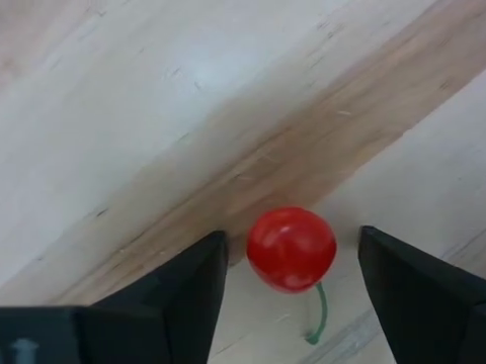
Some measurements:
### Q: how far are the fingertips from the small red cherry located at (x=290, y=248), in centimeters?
about 1.6 centimeters

